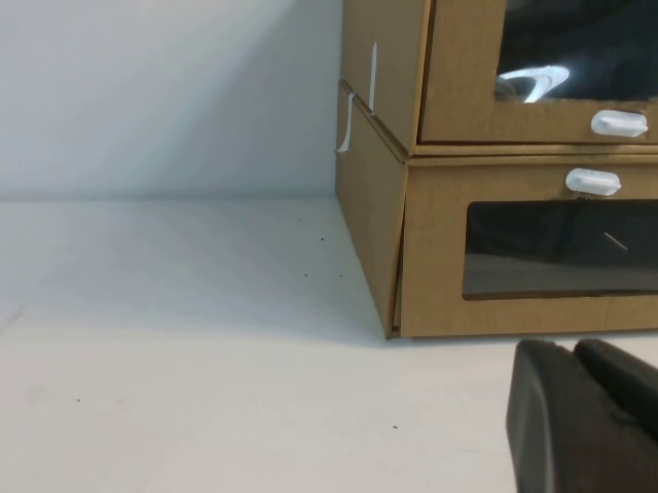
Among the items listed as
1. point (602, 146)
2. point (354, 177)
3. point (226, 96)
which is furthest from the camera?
point (226, 96)

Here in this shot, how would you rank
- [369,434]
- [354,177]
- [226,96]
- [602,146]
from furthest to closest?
[226,96] → [354,177] → [602,146] → [369,434]

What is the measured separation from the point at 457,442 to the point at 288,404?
0.107 meters

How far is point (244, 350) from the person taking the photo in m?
0.456

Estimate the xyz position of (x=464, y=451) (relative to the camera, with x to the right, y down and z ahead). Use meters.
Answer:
(0.081, 0.115, 0.364)

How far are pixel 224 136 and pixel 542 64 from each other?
41.9 cm

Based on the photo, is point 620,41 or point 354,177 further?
point 354,177

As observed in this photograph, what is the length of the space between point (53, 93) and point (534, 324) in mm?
560

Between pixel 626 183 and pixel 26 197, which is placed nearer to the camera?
pixel 626 183

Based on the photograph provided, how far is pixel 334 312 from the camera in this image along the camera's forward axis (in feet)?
1.665

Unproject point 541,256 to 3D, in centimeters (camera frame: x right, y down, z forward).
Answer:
(15.9, 0.3, 46.2)

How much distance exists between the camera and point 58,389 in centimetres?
41.3

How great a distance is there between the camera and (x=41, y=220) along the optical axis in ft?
2.236

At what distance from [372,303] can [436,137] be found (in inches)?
6.39

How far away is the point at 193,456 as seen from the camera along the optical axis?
0.358 m

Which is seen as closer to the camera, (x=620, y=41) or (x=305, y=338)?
(x=620, y=41)

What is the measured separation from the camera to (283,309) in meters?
0.511

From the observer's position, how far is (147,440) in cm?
37.0

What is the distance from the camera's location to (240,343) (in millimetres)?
464

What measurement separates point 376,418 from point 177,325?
18.3 cm

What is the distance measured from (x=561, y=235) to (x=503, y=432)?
158 millimetres

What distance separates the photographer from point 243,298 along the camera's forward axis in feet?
1.728

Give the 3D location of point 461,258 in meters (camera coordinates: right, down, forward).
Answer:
(0.098, 0.004, 0.452)
